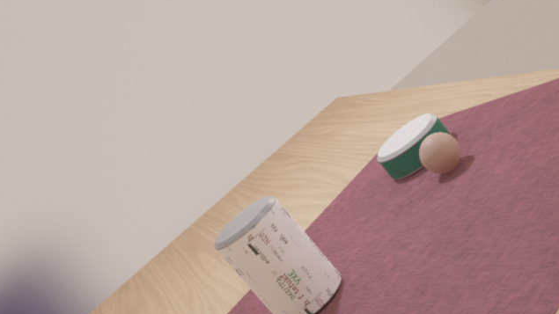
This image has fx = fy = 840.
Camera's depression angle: 10 deg
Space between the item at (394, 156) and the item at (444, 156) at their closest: 1.5 inches
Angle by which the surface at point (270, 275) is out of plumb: 0 deg
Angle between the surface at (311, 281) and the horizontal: 90 deg
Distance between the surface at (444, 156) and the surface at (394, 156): 3.8 inches
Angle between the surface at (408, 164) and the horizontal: 90 deg
